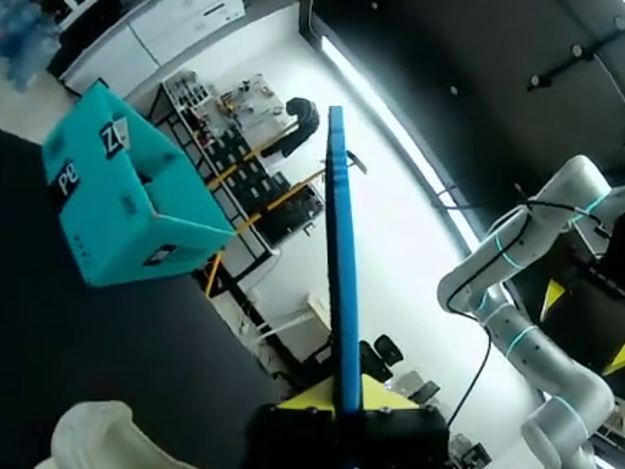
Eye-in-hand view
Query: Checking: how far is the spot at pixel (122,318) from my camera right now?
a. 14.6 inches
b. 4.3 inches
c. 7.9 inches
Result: a.
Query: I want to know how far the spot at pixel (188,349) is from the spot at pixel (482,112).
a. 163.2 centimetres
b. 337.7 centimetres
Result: b.
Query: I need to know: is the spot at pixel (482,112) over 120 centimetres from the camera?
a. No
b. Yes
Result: b.
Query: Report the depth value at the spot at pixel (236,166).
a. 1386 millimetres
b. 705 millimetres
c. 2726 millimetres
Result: c.
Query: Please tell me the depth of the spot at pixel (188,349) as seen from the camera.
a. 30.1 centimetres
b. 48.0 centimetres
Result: b.
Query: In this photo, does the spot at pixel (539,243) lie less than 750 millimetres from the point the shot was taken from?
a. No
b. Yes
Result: b.
